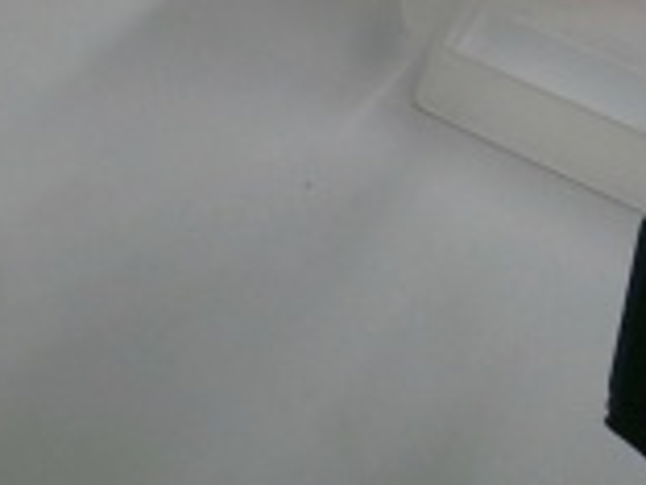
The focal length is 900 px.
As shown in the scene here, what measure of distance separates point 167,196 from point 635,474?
10.0 cm

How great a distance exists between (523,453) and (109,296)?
8.0 cm

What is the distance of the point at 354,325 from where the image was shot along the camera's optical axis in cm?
17.7

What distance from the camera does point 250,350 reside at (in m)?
0.169

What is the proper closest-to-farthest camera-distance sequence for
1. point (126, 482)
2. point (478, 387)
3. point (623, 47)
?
point (126, 482), point (478, 387), point (623, 47)

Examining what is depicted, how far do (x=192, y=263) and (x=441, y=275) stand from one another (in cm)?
5.0

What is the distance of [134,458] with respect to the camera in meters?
0.154

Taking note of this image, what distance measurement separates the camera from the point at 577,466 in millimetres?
171

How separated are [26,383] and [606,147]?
13.6 cm

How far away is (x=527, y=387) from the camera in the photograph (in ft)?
0.582

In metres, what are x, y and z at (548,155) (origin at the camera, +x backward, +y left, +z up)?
(-0.210, -0.048, 0.020)

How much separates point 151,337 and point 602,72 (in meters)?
0.129

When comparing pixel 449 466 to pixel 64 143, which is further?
pixel 64 143

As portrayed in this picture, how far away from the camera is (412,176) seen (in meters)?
0.199

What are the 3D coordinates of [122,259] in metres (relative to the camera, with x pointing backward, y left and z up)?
(-0.174, 0.040, -0.003)

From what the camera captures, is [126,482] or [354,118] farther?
[354,118]

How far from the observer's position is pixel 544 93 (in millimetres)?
212

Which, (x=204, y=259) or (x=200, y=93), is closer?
(x=204, y=259)

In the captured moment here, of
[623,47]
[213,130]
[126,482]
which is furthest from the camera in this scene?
[623,47]

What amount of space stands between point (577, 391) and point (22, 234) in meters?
0.110

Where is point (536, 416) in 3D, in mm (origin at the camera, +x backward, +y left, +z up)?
(-174, -37, -31)

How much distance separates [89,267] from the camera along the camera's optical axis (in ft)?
0.563

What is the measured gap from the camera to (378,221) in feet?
0.628
